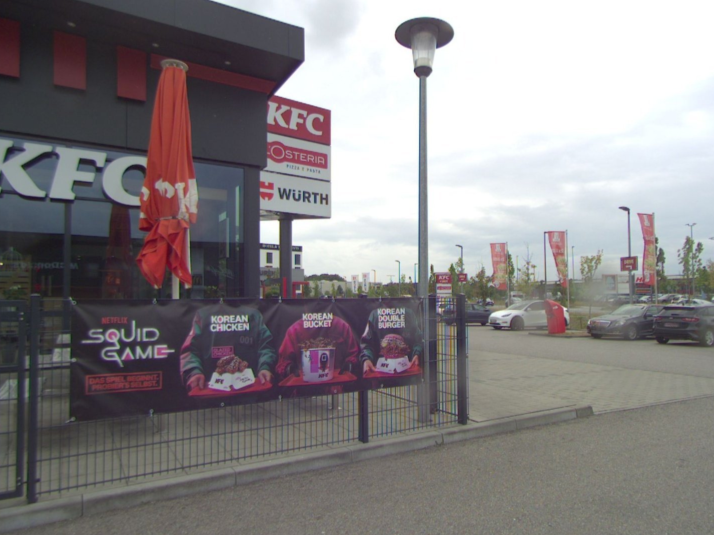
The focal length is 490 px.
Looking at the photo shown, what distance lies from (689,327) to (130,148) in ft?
57.6

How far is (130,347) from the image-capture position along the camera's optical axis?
3.45 metres

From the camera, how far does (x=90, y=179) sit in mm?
9559

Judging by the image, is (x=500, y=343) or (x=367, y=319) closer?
(x=367, y=319)

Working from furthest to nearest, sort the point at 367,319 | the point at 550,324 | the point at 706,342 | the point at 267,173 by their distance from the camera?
the point at 267,173
the point at 550,324
the point at 706,342
the point at 367,319

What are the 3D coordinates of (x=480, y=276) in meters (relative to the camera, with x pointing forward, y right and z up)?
(45.31, 11.36, -0.84)

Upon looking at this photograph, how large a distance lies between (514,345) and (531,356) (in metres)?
2.96

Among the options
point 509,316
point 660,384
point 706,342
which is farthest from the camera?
point 509,316

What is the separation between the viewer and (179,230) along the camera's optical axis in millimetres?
6287

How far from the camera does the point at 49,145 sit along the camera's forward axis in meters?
8.92

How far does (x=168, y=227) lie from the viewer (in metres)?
6.15

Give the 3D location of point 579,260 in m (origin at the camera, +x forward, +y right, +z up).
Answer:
(32.34, 14.68, 0.46)

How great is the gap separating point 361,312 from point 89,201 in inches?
290

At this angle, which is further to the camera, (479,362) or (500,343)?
(500,343)

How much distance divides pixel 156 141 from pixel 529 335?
16080 millimetres

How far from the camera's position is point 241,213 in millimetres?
10916

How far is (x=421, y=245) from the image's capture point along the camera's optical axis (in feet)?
17.1

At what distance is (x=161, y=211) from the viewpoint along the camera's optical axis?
616 centimetres

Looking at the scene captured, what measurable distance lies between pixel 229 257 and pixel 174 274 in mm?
58280

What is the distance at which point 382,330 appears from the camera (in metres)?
4.48

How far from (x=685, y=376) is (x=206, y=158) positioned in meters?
10.1

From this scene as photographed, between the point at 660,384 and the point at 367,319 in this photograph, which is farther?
the point at 660,384

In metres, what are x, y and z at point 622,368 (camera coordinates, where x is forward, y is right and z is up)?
(9.63, 5.26, -1.93)
